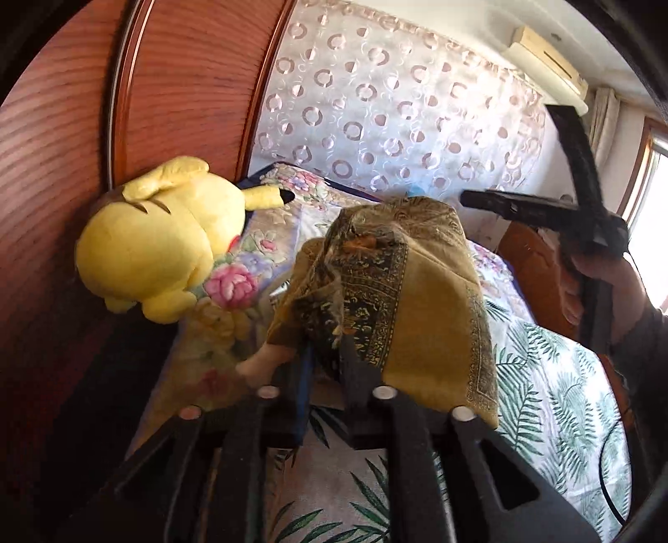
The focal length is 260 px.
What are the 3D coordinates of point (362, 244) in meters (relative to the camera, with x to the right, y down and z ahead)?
(0.027, -0.028, 0.198)

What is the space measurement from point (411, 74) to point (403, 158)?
2.151ft

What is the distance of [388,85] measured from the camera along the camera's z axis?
4.475 ft

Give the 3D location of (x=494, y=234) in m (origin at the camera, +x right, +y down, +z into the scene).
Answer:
(1.430, -0.397, 1.863)

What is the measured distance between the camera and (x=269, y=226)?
2.336 feet

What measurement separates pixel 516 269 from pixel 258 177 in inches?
76.02

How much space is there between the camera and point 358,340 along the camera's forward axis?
137mm

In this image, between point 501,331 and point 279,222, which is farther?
point 279,222

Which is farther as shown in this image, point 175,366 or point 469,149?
point 469,149

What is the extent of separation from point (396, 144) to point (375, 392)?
1.913 metres

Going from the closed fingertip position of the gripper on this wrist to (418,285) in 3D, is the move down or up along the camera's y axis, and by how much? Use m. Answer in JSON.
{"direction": "up", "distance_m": 0.032}

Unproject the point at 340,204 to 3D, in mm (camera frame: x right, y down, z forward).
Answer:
(58, -341, 1124)

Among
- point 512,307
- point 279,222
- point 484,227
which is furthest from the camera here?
point 484,227

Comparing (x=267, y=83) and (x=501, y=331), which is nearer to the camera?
(x=501, y=331)

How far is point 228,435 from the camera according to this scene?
0.058 m

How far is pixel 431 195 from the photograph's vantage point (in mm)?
1802

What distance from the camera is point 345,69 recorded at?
4.364 feet

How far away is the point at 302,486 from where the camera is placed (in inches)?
4.13

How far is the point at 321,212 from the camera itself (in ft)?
3.284

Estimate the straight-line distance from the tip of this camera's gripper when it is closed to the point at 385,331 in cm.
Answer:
3.6

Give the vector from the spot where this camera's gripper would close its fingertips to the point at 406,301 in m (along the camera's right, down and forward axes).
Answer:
(0.051, -0.022, 0.030)

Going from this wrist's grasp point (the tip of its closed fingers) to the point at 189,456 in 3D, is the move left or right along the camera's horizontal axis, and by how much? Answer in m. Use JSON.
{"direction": "left", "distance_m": 0.036}

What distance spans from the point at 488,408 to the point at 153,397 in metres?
0.401

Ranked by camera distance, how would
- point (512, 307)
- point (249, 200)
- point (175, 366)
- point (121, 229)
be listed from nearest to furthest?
point (121, 229), point (175, 366), point (249, 200), point (512, 307)

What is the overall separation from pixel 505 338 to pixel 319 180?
1.110m

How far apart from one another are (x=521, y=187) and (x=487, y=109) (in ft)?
2.274

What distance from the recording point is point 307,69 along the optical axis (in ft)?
4.443
